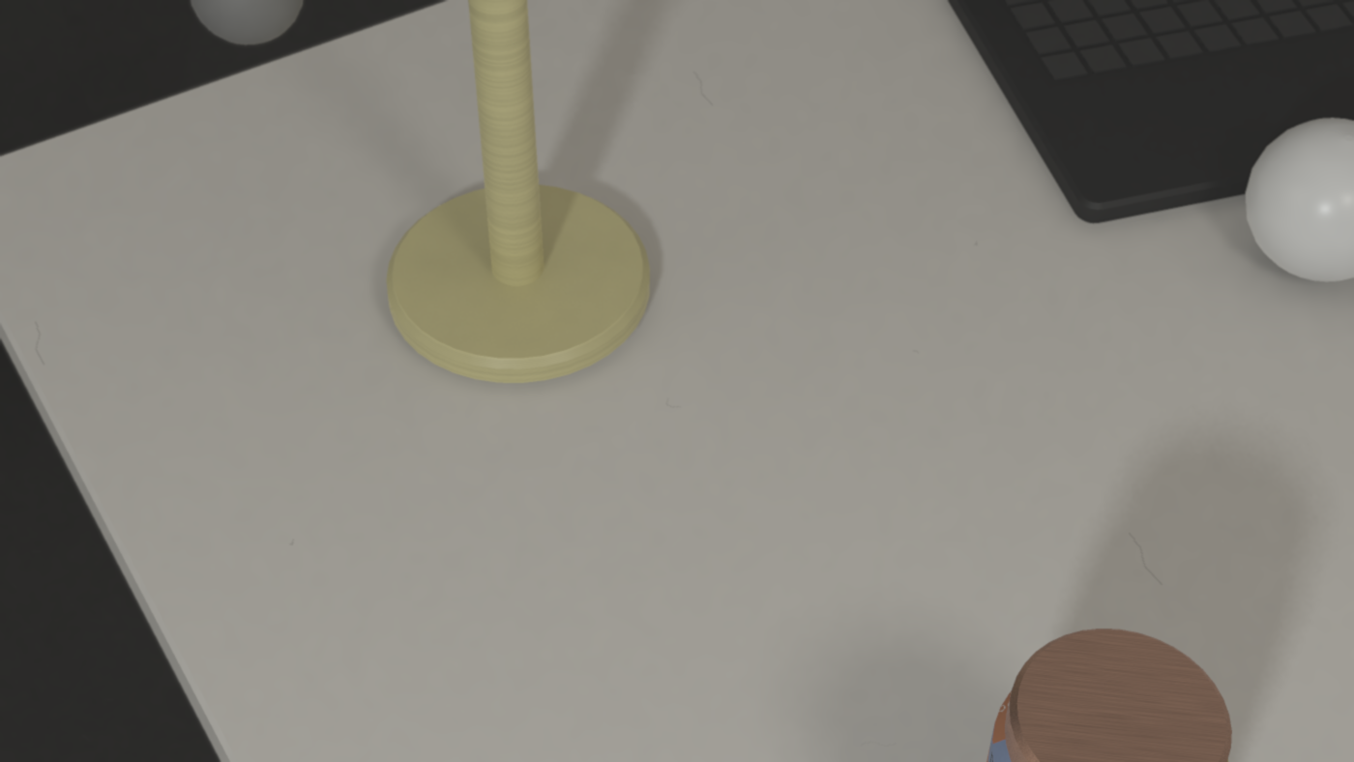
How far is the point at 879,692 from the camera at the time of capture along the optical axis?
72.9 cm

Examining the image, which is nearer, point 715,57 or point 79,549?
point 715,57

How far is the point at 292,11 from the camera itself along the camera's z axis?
77.4cm

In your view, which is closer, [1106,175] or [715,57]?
[1106,175]

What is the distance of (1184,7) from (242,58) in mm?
1310

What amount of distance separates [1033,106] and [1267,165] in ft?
0.40

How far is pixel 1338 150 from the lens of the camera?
0.82m

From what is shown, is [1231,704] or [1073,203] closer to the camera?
[1231,704]

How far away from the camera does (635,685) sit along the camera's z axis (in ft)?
2.40

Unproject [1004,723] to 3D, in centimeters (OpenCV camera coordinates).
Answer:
(9.6, 10.1, 60.9)

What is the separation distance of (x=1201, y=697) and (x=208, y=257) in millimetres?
469

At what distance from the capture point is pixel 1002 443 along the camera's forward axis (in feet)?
2.65

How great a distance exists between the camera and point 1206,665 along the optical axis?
737 millimetres

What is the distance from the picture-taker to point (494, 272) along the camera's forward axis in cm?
84.6

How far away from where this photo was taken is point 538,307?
83.6 cm

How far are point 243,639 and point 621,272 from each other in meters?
0.22

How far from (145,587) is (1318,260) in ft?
1.56

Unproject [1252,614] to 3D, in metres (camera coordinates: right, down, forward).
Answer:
(0.209, 0.085, 0.752)

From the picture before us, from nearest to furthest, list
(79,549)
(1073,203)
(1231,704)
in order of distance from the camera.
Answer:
(1231,704), (1073,203), (79,549)

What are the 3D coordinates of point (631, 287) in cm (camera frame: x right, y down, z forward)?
(-1.9, -3.8, 84.4)

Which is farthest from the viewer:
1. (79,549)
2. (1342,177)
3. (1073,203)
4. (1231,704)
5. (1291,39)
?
(79,549)

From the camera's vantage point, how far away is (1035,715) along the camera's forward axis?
59.1 cm

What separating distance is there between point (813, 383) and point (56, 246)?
0.33m
